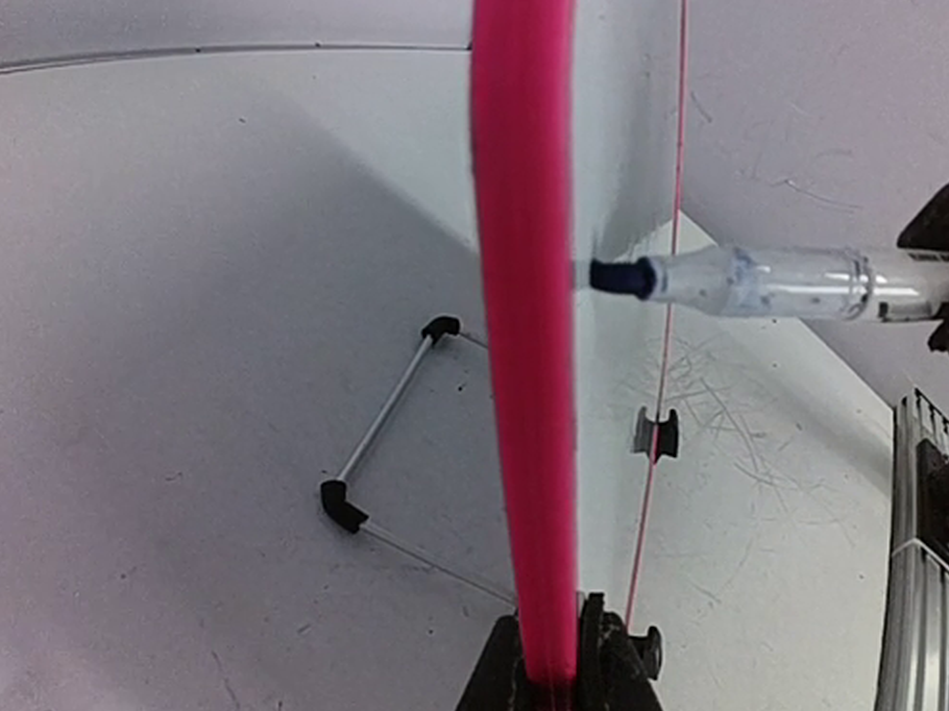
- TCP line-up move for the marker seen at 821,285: Right 29 mm and up 59 mm.
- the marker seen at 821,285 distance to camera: 70 mm.
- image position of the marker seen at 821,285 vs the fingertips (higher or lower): Higher.
